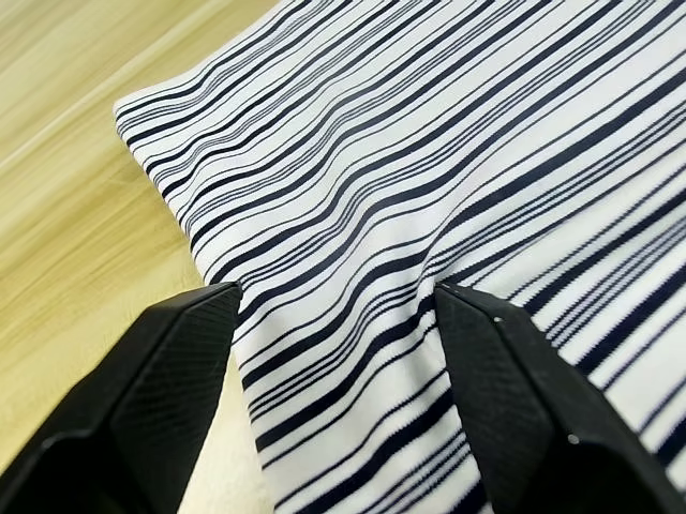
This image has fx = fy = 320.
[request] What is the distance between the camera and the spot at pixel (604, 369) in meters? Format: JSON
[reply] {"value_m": 0.078}
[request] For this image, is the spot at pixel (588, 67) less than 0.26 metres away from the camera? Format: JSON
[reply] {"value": true}
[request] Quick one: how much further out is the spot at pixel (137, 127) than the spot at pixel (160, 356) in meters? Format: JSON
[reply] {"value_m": 0.125}
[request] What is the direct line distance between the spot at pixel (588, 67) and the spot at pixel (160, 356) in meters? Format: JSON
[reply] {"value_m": 0.157}
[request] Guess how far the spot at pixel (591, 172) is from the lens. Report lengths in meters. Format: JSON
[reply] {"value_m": 0.099}
